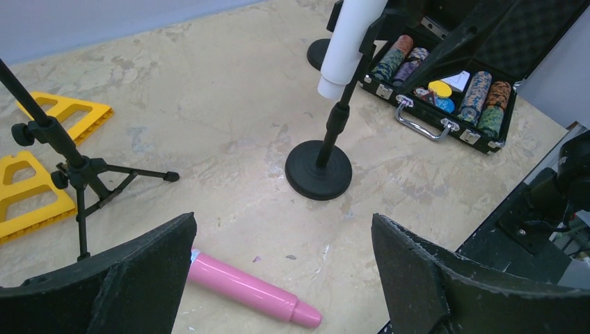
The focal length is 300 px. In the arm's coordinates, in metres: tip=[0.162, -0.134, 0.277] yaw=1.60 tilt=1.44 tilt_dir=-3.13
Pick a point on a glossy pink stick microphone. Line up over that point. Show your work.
Glossy pink stick microphone: at (211, 273)
Spot straight below the gripper: (264, 307)
Gap right in the image ≈ -0.064 m
Gap up in the image ≈ 0.035 m
Image right, in the arm's axes = (cos(yaw), sin(yaw)) = (cos(1.60), sin(1.60)) = (-0.029, 1.000)
Image up, in the arm's axes = (-sin(yaw), cos(yaw)) = (-1.000, -0.029)
Move = gap right × image right + gap up × image up = -0.064 × (-0.029, 1.000) + 0.035 × (-1.000, -0.029) = (-0.033, -0.065) m
Goal = tip + move = (0.162, -0.134) + (-0.033, -0.065) = (0.129, -0.199) m
Length of the move = √((-0.033)² + (-0.065)²) = 0.073 m
Already lined up (within 0.02 m)? 0.073 ≥ 0.02, so no
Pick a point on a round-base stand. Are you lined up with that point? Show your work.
Round-base stand: at (320, 184)
Spot straight below the gripper: (264, 307)
Gap right in the image ≈ 0.077 m
Gap up in the image ≈ 0.182 m
Image right, in the arm's axes = (cos(yaw), sin(yaw)) = (cos(1.60), sin(1.60)) = (-0.029, 1.000)
Image up, in the arm's axes = (-sin(yaw), cos(yaw)) = (-1.000, -0.029)
Move = gap right × image right + gap up × image up = 0.077 × (-0.029, 1.000) + 0.182 × (-1.000, -0.029) = (-0.184, 0.072) m
Goal = tip + move = (0.162, -0.134) + (-0.184, 0.072) = (-0.022, -0.062) m
Length of the move = √((-0.184)² + 0.072²) = 0.198 m
Lined up (within 0.02 m)? 0.198 ≥ 0.02, so no
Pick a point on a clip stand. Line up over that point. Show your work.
Clip stand: at (83, 168)
Spot straight below the gripper: (264, 307)
Gap right in the image ≈ -0.213 m
Gap up in the image ≈ 0.126 m
Image right, in the arm's axes = (cos(yaw), sin(yaw)) = (cos(1.60), sin(1.60)) = (-0.029, 1.000)
Image up, in the arm's axes = (-sin(yaw), cos(yaw)) = (-1.000, -0.029)
Move = gap right × image right + gap up × image up = -0.213 × (-0.029, 1.000) + 0.126 × (-1.000, -0.029) = (-0.120, -0.217) m
Goal = tip + move = (0.162, -0.134) + (-0.120, -0.217) = (0.042, -0.351) m
Length of the move = √((-0.120)² + (-0.217)²) = 0.248 m
Already lined up (within 0.02 m)? 0.248 ≥ 0.02, so no
